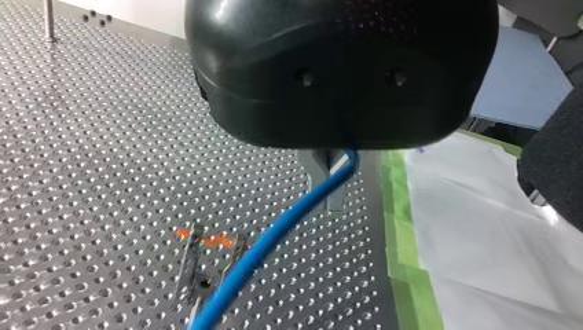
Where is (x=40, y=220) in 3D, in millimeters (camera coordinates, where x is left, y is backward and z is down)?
(241, -395, 40)

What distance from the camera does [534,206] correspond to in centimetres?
76.0

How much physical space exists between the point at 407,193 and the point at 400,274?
171 mm

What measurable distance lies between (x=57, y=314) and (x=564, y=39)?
133.6 centimetres

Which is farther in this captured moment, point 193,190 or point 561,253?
point 561,253

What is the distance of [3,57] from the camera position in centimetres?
58.8

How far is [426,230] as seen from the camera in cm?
56.5

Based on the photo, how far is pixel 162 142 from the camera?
54.2 centimetres

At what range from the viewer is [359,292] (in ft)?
1.443

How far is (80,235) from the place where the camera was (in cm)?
39.5

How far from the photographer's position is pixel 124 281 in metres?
0.371

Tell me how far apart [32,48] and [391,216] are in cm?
58.1

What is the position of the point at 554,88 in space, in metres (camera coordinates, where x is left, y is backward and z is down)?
(-0.642, -1.040, -0.222)

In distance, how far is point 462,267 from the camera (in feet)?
1.737

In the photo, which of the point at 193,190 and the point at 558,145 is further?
the point at 558,145

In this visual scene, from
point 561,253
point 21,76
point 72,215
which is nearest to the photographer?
point 72,215

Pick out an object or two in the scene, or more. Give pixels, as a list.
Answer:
- blue cable (275, 238)

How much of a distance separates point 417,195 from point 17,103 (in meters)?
0.551
